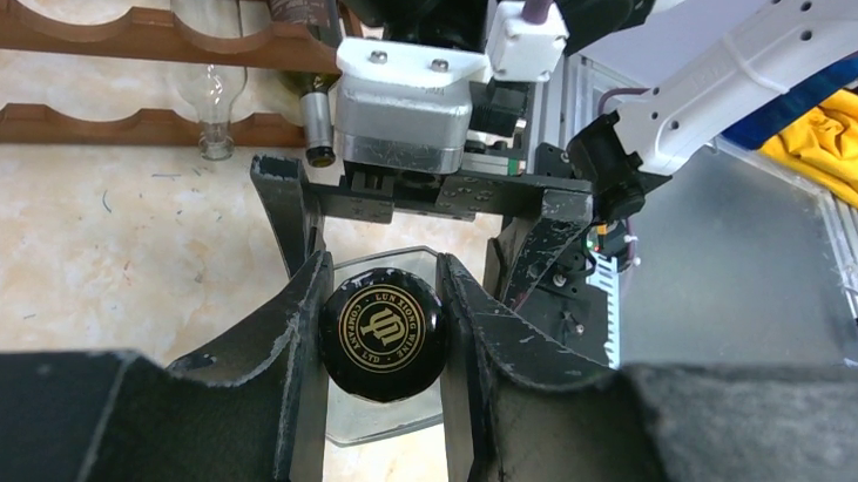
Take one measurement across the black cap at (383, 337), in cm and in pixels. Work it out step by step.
Physical span: about 3.0 cm
Edges: (383, 267), (383, 401)
Span in the image = 401 - 267 = 134 px
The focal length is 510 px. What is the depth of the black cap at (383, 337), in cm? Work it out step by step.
Depth = focal length * physical span / span in the image = 510 * 3.0 / 134 = 11.4 cm
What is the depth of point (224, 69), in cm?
46.2
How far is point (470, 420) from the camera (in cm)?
9.4
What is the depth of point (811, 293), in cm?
68.9
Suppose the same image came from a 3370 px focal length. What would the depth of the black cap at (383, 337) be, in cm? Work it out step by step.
Depth = focal length * physical span / span in the image = 3370 * 3.0 / 134 = 75.4 cm
